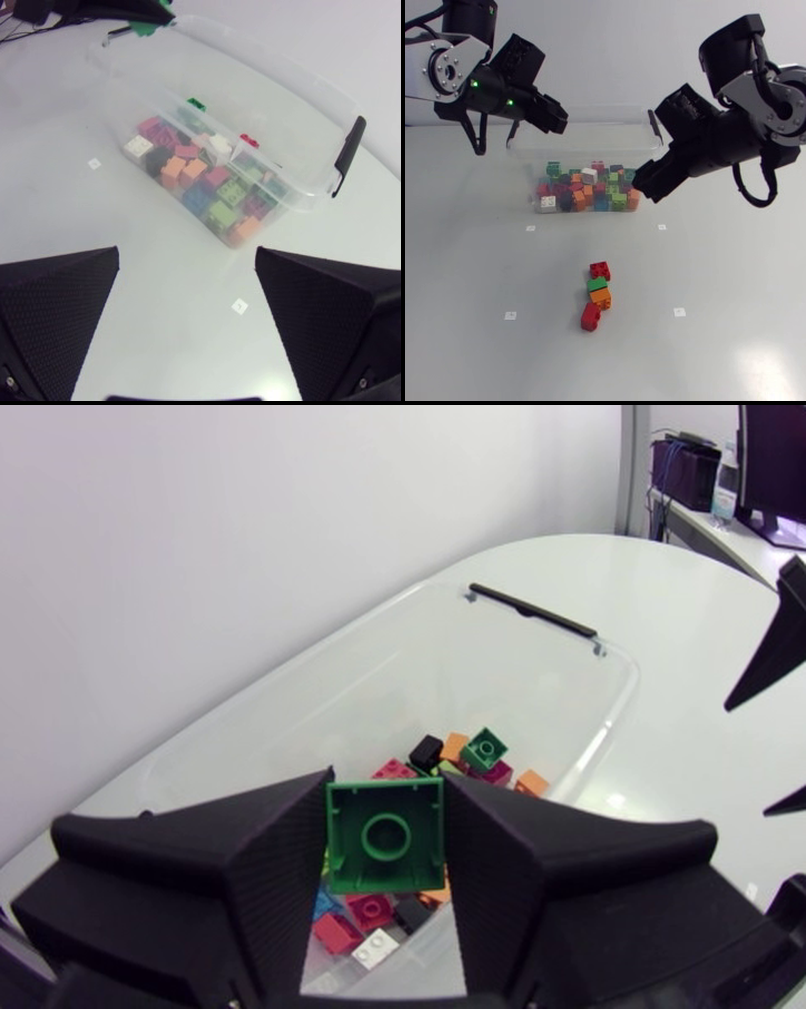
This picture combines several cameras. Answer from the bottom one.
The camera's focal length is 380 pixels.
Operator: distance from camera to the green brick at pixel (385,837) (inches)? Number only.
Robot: 4
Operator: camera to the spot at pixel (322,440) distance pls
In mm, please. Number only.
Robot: 416
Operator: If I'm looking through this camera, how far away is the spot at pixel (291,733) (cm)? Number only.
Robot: 26
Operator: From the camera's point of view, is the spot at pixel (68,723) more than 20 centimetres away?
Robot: yes
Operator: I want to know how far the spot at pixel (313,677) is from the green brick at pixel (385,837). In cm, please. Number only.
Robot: 18
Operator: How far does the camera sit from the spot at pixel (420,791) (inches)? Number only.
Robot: 4
